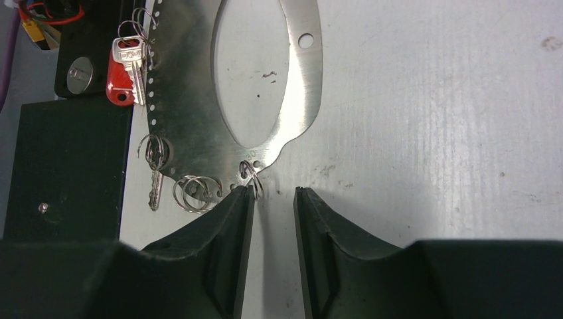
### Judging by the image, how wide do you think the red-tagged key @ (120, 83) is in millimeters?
15 mm.

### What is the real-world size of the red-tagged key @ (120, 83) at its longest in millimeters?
30 mm.

